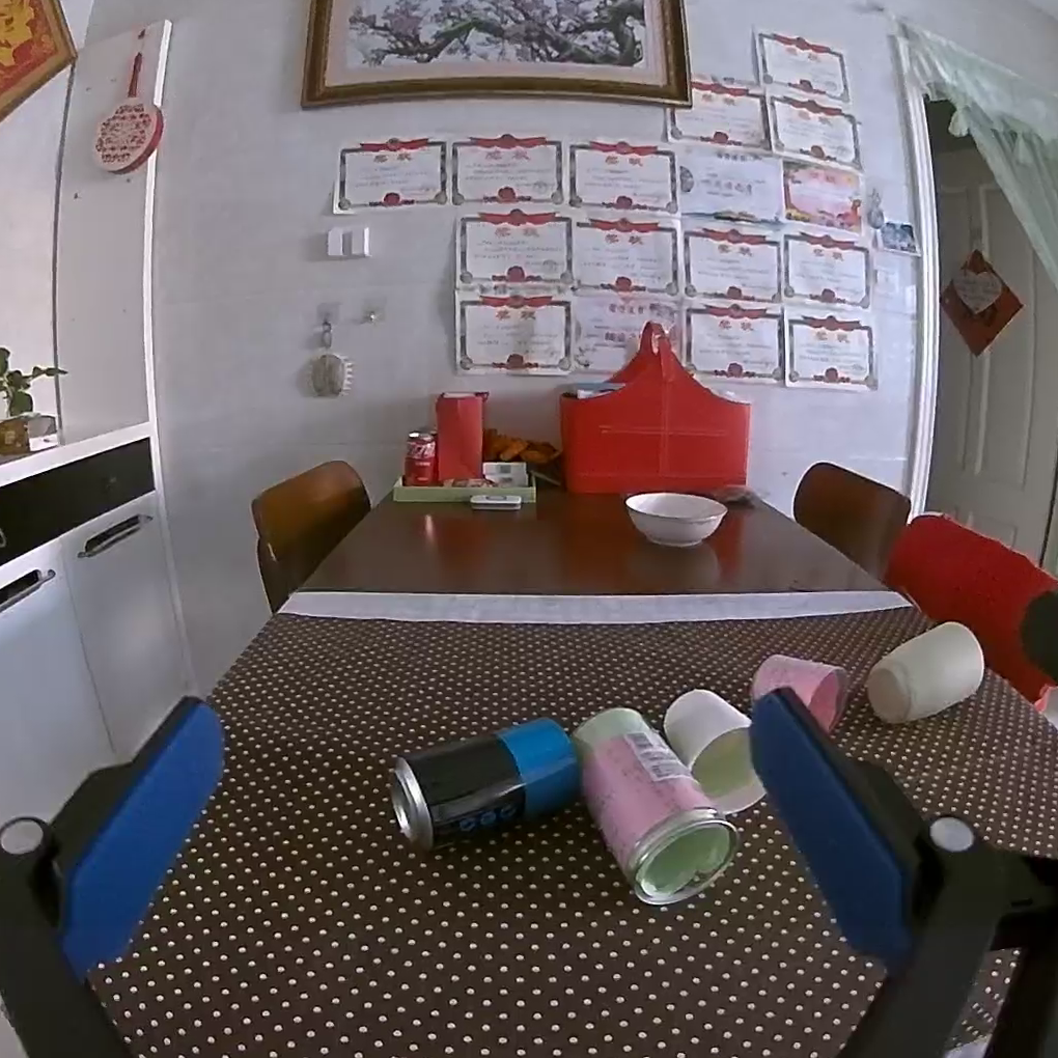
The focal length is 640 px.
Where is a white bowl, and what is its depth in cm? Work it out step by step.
Pixel: (696, 523)
Edge pixels: (631, 519), (722, 519)
Size in pixels = 722 - 631 = 91 px
Actual size: about 15.1 cm
Distance from the camera = focal length * actual size / size in pixels = 640 * 15.1 / 91 = 106.2 cm
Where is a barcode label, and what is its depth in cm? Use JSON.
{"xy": [662, 762], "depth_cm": 36.8}
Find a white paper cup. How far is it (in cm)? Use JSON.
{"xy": [707, 729], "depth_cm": 41.1}
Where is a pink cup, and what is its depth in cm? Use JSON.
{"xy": [817, 683], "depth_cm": 45.7}
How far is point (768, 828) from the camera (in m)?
0.380
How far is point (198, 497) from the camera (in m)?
1.637
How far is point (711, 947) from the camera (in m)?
0.287
